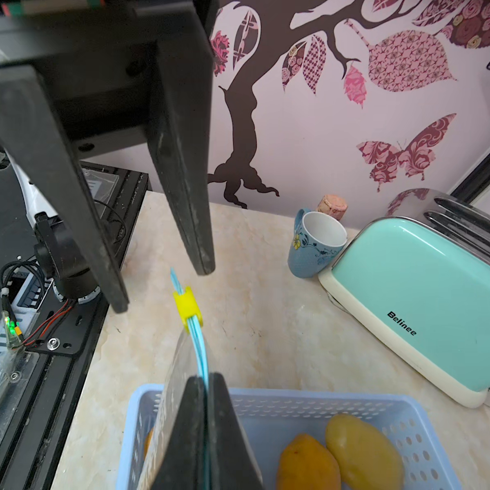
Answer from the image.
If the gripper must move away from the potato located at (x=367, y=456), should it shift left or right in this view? left
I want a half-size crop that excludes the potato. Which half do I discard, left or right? right
